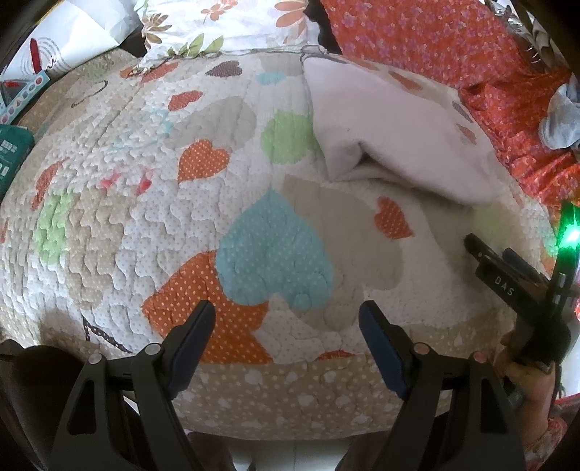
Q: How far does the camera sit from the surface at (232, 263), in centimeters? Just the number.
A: 15.8
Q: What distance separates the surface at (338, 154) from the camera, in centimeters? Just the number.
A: 17.3
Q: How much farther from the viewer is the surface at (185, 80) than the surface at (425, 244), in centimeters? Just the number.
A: 11.4
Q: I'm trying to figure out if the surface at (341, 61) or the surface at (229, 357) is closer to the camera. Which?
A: surface at (229, 357)
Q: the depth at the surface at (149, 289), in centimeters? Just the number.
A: 14.5
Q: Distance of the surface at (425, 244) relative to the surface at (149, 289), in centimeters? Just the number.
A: 23.9
